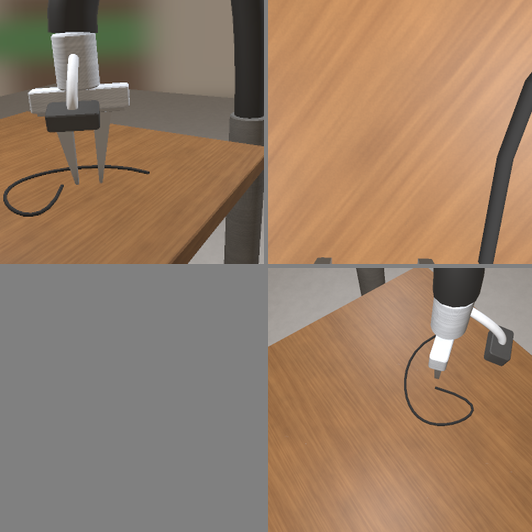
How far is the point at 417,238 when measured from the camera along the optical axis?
143 mm

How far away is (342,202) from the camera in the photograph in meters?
0.138

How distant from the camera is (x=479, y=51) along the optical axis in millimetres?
123

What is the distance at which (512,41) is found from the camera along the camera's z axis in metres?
0.123
